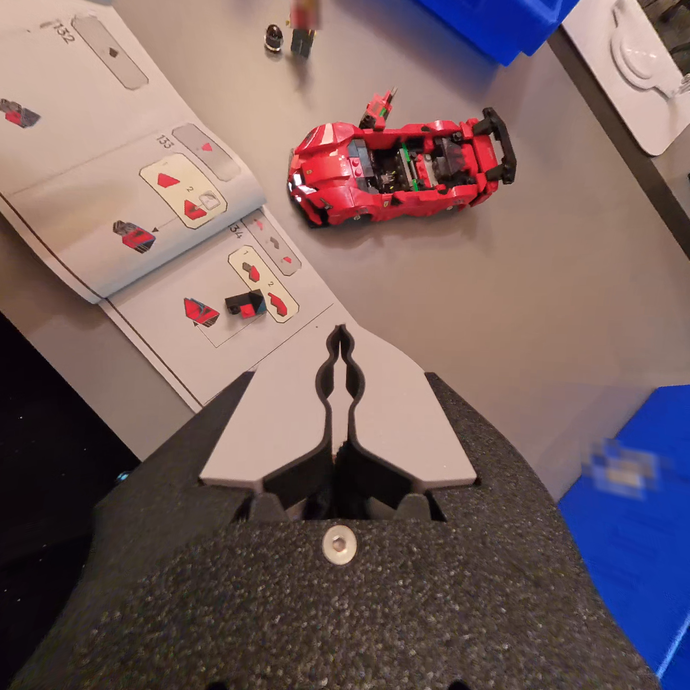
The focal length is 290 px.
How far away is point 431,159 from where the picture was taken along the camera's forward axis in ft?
0.809

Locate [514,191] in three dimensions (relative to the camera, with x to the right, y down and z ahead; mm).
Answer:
(170, -154, 290)

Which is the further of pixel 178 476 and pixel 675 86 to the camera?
pixel 675 86

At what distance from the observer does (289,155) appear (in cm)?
22.6

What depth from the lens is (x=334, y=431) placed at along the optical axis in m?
0.211

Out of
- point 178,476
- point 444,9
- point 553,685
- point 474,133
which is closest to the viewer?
point 553,685

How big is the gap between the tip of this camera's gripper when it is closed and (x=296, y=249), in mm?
103

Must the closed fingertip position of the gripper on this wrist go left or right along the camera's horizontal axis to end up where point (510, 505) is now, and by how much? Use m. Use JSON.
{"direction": "right", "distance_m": 0.036}

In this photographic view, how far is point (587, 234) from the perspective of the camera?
31.2cm

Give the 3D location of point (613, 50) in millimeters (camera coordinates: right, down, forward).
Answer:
(327, -359, 353)

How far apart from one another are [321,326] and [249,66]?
212 mm

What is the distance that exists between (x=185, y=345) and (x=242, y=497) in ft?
0.514

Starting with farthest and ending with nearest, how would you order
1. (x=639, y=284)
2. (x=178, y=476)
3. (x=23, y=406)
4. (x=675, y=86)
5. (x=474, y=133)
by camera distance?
1. (x=675, y=86)
2. (x=639, y=284)
3. (x=474, y=133)
4. (x=23, y=406)
5. (x=178, y=476)

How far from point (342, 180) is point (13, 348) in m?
0.232

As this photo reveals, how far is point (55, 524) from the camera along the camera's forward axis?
18.6 centimetres

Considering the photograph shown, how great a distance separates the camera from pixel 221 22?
0.223m

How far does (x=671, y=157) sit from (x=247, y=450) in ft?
1.976

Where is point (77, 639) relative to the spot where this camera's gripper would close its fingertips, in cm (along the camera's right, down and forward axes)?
(-3.7, 5.2, -10.2)

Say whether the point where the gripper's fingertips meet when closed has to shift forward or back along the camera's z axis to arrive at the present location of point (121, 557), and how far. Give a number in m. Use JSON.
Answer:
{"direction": "back", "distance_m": 0.093}

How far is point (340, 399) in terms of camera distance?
0.706 feet

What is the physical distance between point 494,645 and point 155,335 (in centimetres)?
20.9

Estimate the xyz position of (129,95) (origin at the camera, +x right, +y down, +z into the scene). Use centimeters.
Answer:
(-14.4, -16.7, 19.4)

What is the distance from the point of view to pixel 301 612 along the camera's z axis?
43 mm

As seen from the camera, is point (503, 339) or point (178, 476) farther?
point (503, 339)

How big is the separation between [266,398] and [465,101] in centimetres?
35.5

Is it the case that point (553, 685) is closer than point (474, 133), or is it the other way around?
point (553, 685)

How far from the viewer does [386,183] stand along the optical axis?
242 millimetres
